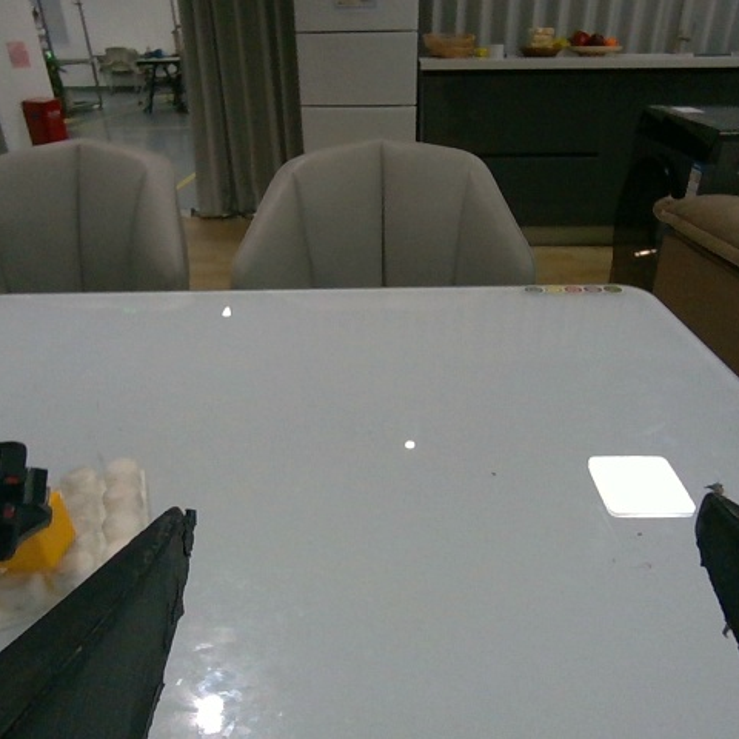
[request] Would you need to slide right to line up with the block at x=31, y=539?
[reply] no
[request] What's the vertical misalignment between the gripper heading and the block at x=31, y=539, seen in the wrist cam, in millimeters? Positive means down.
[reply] 198
